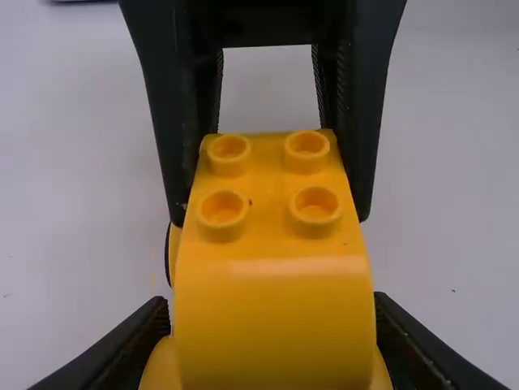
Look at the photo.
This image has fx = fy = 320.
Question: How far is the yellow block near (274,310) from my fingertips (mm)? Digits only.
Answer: 45

